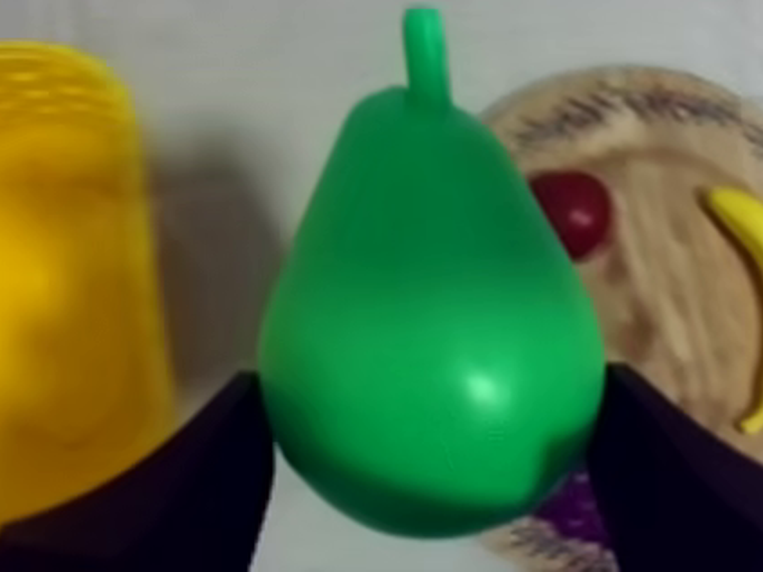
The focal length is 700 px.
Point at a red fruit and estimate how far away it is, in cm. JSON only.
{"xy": [569, 192], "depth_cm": 36.6}
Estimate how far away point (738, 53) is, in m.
0.438
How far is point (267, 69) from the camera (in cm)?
40.0
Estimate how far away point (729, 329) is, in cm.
42.0
